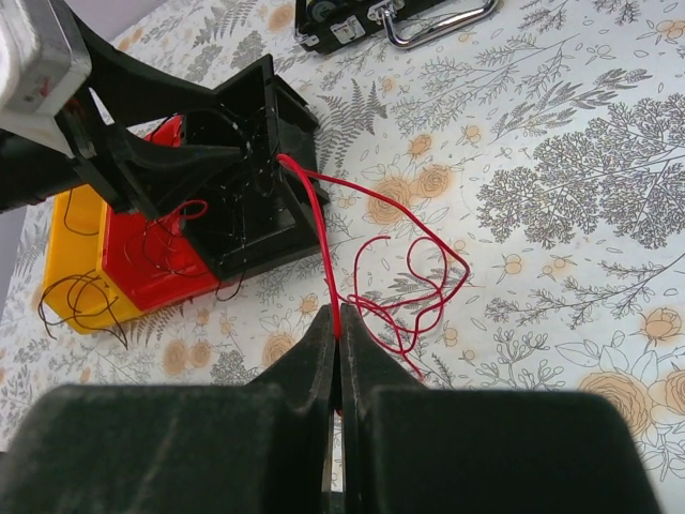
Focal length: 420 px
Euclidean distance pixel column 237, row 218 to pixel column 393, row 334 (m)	0.213
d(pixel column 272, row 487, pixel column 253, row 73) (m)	0.412
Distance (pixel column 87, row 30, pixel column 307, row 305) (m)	0.255
